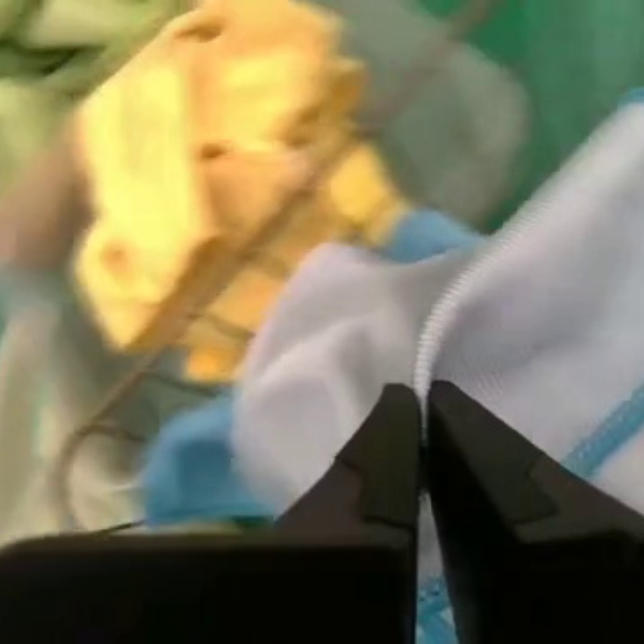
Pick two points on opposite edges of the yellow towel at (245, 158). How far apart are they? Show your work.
Real size ≈ 17.7 cm
Edges: (88, 303), (353, 60)
Apparent size = √((353 − 88)² + (303 − 60)²) = 360 px
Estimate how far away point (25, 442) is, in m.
0.348
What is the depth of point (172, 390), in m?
0.333
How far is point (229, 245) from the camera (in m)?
0.248
